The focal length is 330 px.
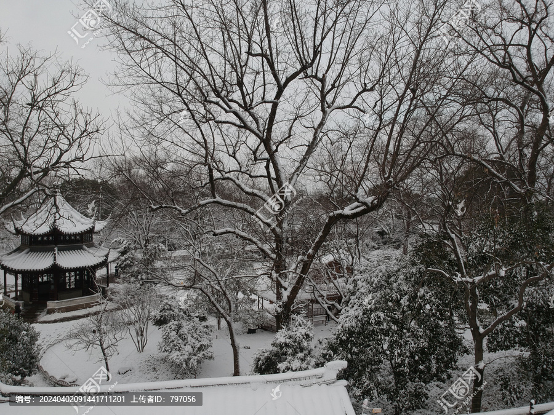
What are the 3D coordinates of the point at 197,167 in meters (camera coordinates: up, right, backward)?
(1.05, -2.08, -8.73)

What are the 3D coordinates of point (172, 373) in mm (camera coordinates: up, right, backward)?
(-5917, -3714, -11852)

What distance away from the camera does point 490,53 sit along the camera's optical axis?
8773 millimetres

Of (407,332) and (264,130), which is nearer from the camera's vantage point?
(407,332)

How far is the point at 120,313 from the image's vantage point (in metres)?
13.9

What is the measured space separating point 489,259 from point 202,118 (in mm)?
6479

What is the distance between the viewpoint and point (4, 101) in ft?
20.7

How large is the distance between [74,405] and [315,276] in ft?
38.3

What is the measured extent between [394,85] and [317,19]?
201 centimetres

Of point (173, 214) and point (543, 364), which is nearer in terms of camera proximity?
point (543, 364)

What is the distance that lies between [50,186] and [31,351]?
259 inches

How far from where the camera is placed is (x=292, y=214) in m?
8.67

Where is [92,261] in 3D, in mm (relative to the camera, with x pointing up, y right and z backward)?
(-3130, -10687, -19234)

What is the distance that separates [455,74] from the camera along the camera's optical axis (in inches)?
286

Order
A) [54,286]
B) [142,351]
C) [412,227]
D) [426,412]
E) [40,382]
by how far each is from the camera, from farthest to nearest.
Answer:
1. [54,286]
2. [142,351]
3. [40,382]
4. [412,227]
5. [426,412]

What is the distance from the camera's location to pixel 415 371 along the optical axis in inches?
259

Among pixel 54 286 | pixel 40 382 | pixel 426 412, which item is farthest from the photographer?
pixel 54 286

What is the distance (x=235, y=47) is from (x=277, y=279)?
4.92m

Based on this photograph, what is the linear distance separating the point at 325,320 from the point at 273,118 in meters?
12.2

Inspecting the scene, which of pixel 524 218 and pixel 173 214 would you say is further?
pixel 173 214

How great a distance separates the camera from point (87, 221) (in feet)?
65.4

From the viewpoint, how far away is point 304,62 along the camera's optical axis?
6.85m

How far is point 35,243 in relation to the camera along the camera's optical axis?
19266mm
